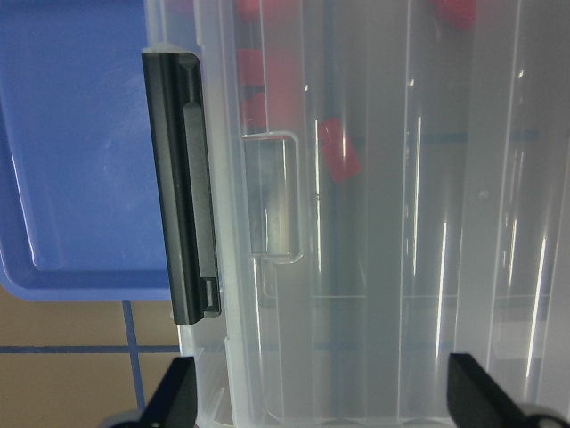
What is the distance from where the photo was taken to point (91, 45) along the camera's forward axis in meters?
0.411

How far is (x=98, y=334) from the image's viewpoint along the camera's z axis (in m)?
0.497

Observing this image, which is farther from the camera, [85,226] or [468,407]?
[85,226]

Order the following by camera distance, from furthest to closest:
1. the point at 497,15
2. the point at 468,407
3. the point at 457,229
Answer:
the point at 457,229 → the point at 497,15 → the point at 468,407

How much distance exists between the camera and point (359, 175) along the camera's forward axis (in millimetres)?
433

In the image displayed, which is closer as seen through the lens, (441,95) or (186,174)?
(186,174)

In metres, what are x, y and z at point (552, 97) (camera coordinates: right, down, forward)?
(0.260, -0.116, 0.404)

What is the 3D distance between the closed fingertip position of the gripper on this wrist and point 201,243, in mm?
143

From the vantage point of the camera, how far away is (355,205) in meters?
0.442

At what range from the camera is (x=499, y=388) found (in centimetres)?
11.7

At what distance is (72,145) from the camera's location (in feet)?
1.438

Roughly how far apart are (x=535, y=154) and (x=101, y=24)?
17.85 inches

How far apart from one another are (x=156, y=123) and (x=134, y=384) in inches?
15.28

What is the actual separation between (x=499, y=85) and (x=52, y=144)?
46.1 cm

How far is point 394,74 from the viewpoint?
406 millimetres

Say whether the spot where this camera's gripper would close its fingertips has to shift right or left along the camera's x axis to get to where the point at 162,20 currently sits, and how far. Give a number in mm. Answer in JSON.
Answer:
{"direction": "left", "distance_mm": 86}

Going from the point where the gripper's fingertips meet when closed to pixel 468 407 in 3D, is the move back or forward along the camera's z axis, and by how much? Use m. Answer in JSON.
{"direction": "back", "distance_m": 0.032}

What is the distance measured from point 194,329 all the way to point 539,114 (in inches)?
15.04

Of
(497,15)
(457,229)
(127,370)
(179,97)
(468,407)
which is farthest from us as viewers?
(127,370)

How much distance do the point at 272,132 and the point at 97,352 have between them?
342 mm

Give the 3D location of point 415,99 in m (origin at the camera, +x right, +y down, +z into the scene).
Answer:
(0.128, -0.116, 0.412)

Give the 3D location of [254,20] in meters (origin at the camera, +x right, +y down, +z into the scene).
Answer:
(-0.032, -0.186, 0.394)

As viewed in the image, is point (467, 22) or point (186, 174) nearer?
point (186, 174)

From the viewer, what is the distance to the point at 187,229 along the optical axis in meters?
0.271

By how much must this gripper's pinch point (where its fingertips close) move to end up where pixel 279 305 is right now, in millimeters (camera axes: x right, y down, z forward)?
(-22, 46, 315)

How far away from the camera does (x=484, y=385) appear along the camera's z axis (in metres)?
0.121

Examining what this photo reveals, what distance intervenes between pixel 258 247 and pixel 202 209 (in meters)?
0.190
